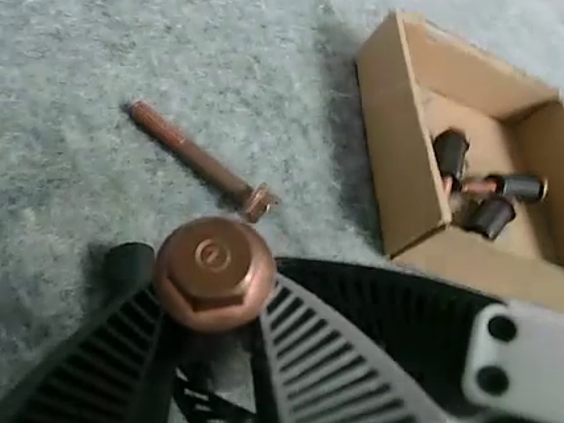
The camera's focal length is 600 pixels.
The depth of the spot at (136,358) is 9.7cm.
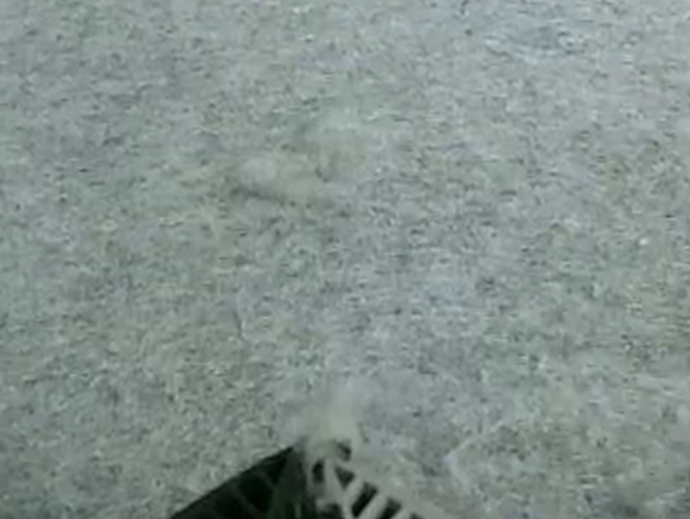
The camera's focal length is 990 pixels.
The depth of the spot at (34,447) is 24.7cm.
